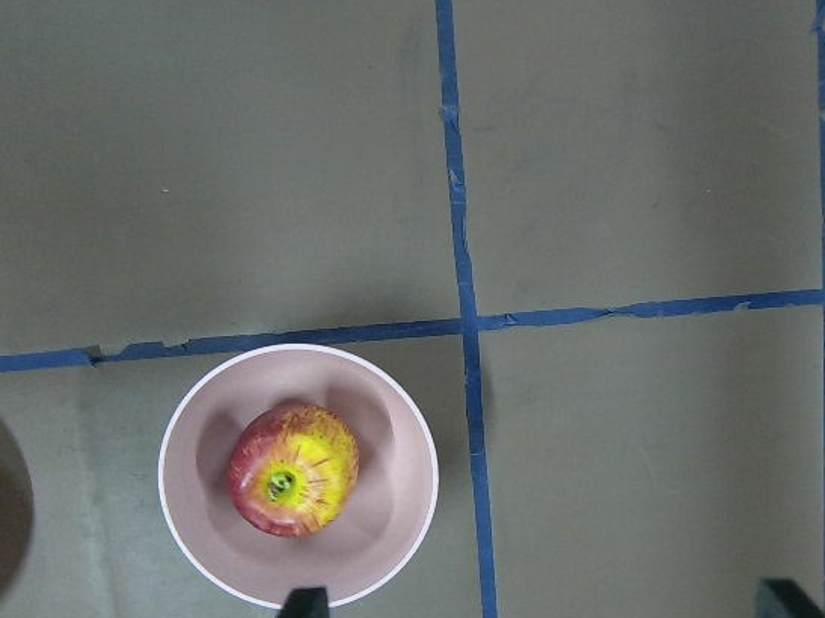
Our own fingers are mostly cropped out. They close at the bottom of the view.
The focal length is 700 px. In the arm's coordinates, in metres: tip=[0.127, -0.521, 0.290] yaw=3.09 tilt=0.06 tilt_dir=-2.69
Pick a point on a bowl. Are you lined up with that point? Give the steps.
Bowl: pixel (385, 481)
Where the gripper would land: (482, 409)
Error right in the picture ≈ -0.063 m
Error up in the picture ≈ -0.044 m
Picture right, in the arm's axes = (cos(yaw), sin(yaw)) = (cos(3.09), sin(3.09)) = (-0.999, 0.052)
Picture up, in the arm's axes = (-sin(yaw), cos(yaw)) = (-0.052, -0.999)
Move = error right * picture right + error up * picture up = -0.063 * (-0.999, 0.052) + (-0.044) * (-0.052, -0.999) = (0.065, 0.041) m
Target = tip + move = (0.127, -0.521) + (0.065, 0.041) = (0.192, -0.480) m
Distance to move = sqrt(0.065^2 + 0.041^2) = 0.077 m
Lined up (within 0.02 m)? 0.077 >= 0.02, so no
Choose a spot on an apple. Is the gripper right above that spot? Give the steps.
Apple: pixel (293, 469)
Where the gripper would land: (482, 409)
Error right in the picture ≈ -0.108 m
Error up in the picture ≈ -0.023 m
Picture right, in the arm's axes = (cos(yaw), sin(yaw)) = (cos(3.09), sin(3.09)) = (-0.999, 0.052)
Picture up, in the arm's axes = (-sin(yaw), cos(yaw)) = (-0.052, -0.999)
Move = error right * picture right + error up * picture up = -0.108 * (-0.999, 0.052) + (-0.023) * (-0.052, -0.999) = (0.109, 0.017) m
Target = tip + move = (0.127, -0.521) + (0.109, 0.017) = (0.236, -0.504) m
Distance to move = sqrt(0.109^2 + 0.017^2) = 0.110 m
Lined up (within 0.02 m)? 0.110 >= 0.02, so no
